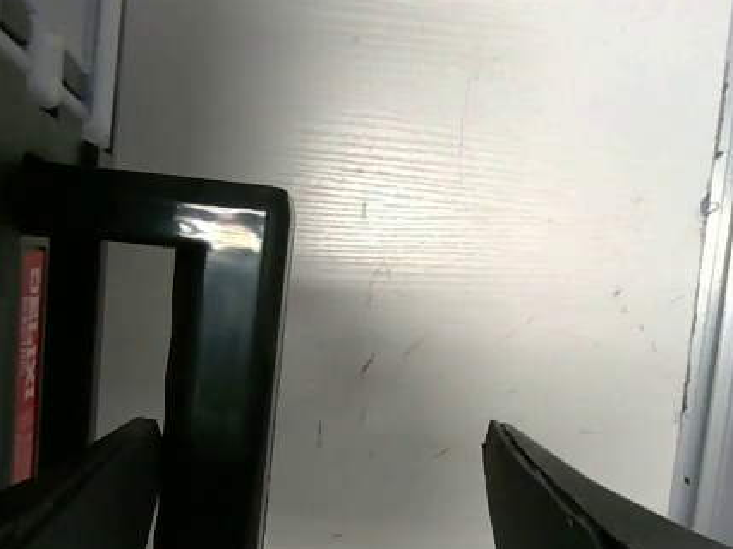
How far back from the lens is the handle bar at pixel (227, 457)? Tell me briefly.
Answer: Roughly 5.6 in.
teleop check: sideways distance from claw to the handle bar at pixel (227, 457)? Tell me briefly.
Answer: 0.8 in left, more or less.
